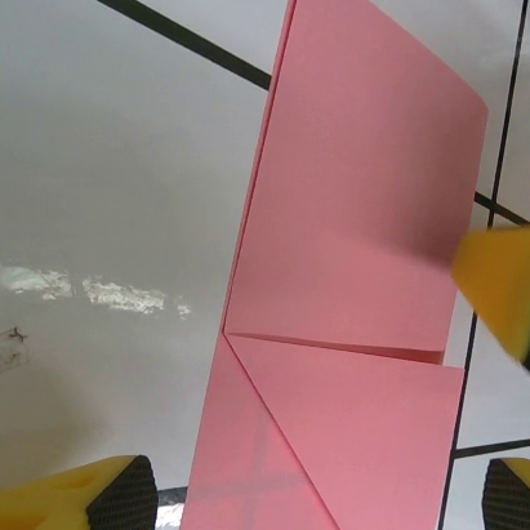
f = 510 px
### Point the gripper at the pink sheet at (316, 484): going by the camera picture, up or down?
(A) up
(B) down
(B)

